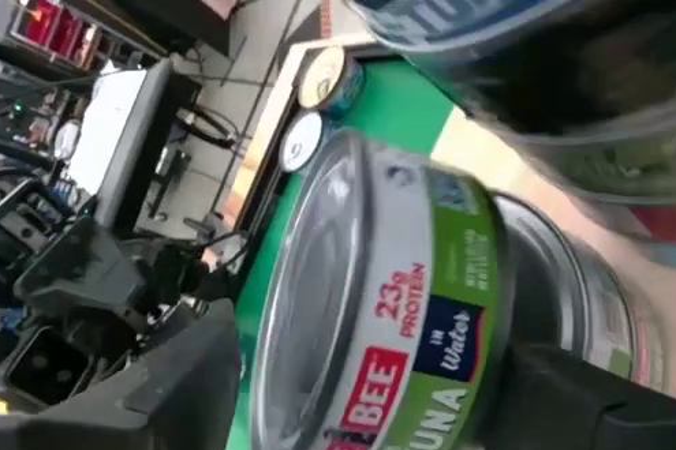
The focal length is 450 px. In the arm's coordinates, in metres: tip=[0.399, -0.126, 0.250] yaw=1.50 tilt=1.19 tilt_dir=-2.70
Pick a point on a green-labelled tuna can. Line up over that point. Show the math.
Green-labelled tuna can: pixel (395, 314)
Spot straight below the gripper: (348, 319)
Error right in the image ≈ 0.027 m
Error up in the image ≈ -0.013 m
Image right, in the arm's axes = (cos(yaw), sin(yaw)) = (cos(1.50), sin(1.50)) = (0.071, 0.997)
Image up, in the arm's axes = (-sin(yaw), cos(yaw)) = (-0.997, 0.071)
Move = error right · image right + error up · image up = 0.027 · (0.071, 0.997) + (-0.013) · (-0.997, 0.071) = (0.015, 0.026) m
New position = tip + move = (0.399, -0.126) + (0.015, 0.026) = (0.414, -0.100) m
Length of the move = √(0.015² + 0.026²) = 0.030 m
Lined up before moving (within 0.02 m)? 0.030 ≥ 0.02, so no
